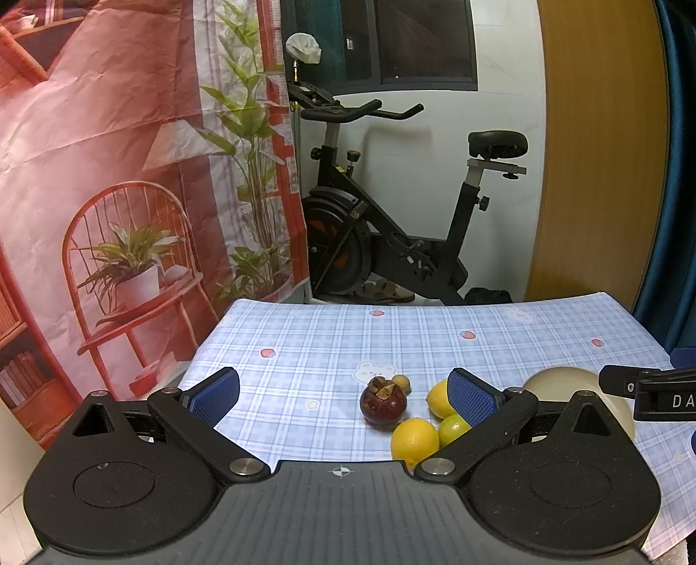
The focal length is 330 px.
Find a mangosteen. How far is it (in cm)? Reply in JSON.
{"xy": [384, 405], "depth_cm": 37.5}
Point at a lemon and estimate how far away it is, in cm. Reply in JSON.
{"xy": [414, 440], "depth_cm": 32.2}
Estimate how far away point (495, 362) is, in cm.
47.3
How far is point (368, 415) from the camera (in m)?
0.385
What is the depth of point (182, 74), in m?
0.689
